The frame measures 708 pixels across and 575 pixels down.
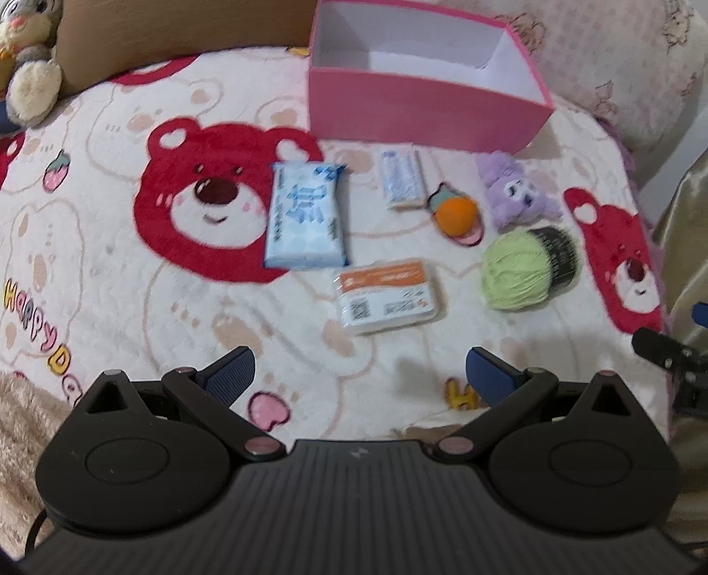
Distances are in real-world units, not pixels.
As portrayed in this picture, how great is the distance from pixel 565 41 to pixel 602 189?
25.7 cm

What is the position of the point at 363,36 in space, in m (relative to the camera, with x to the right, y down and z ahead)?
(0.003, -0.364, 0.405)

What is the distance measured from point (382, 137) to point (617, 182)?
0.408 meters

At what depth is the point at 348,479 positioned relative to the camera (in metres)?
0.052

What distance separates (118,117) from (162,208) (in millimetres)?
219

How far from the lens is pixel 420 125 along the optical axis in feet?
1.145

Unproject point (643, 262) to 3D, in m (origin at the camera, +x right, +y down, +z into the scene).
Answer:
(0.432, -0.023, 0.370)

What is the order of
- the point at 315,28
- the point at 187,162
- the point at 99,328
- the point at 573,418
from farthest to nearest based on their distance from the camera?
the point at 187,162
the point at 315,28
the point at 99,328
the point at 573,418

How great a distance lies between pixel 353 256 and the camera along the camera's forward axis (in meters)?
0.334

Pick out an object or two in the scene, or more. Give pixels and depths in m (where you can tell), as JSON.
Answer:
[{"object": "purple plush", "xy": [516, 195], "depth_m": 0.343}, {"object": "empty pink box", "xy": [425, 111], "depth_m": 0.326}, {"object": "plush rabbit", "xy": [29, 67]}, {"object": "orange-topped clear case", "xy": [387, 297]}, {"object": "green yarn ball", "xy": [520, 270], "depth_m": 0.281}, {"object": "orange sponge", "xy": [458, 215], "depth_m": 0.332}]

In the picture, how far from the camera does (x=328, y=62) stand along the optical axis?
1.362ft

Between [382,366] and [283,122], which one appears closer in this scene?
[382,366]

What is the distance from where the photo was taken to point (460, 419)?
28.8 centimetres

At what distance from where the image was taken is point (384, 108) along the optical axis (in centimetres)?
32.3

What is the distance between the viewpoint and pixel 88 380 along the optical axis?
23.9cm

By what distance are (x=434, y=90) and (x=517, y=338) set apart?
27.3 centimetres

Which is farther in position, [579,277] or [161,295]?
[579,277]

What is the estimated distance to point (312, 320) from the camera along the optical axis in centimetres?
30.6
